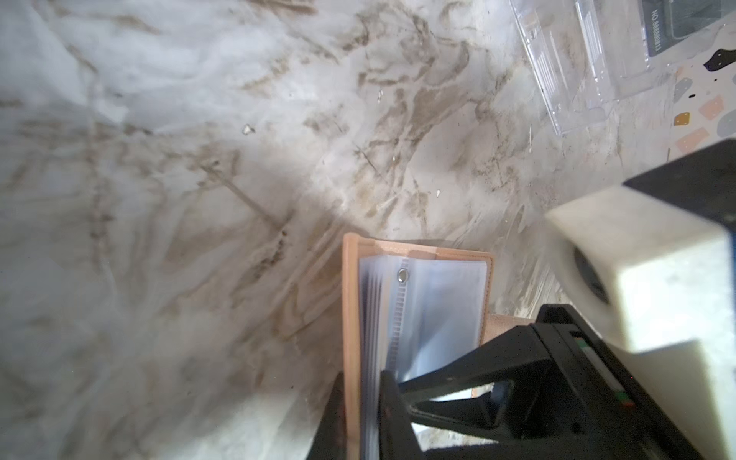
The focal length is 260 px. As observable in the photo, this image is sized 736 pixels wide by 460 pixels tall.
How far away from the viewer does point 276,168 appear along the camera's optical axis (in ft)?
0.323

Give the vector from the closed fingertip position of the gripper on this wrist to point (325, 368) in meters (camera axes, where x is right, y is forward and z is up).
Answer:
(-0.017, 0.023, -0.005)

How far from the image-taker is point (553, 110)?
8.43 inches

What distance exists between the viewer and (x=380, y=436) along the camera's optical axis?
0.079m

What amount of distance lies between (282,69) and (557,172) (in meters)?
0.244

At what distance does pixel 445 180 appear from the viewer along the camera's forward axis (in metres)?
0.151

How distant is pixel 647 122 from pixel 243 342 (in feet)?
1.826

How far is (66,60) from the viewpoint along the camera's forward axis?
67 mm

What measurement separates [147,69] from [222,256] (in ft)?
0.185

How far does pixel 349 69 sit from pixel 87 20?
81mm

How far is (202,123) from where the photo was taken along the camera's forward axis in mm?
84

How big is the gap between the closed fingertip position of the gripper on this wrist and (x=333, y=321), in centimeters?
3.1

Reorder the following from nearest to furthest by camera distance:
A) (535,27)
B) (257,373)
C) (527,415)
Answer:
(257,373) → (527,415) → (535,27)

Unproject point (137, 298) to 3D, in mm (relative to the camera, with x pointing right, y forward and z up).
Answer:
(-70, 80, -17)

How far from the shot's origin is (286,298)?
0.346ft

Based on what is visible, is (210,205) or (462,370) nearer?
(210,205)

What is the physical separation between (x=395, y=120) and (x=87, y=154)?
0.112 meters

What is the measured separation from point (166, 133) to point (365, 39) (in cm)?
8.7

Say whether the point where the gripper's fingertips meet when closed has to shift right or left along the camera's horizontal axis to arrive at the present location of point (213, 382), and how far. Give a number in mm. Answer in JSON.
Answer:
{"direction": "left", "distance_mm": 54}

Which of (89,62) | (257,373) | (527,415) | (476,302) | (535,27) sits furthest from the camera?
(535,27)

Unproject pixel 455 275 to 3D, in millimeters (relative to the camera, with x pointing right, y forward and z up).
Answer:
(56, 156, -20)

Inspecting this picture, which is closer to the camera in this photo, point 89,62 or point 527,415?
point 89,62

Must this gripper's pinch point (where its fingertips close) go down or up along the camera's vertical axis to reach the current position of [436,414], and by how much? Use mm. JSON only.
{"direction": "down", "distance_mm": 28}

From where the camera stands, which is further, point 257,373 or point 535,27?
point 535,27

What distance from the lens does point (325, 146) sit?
0.108m

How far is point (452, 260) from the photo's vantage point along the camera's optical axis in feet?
0.511

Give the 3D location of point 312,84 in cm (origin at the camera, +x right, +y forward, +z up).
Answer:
(-2.0, 10.3, 5.8)
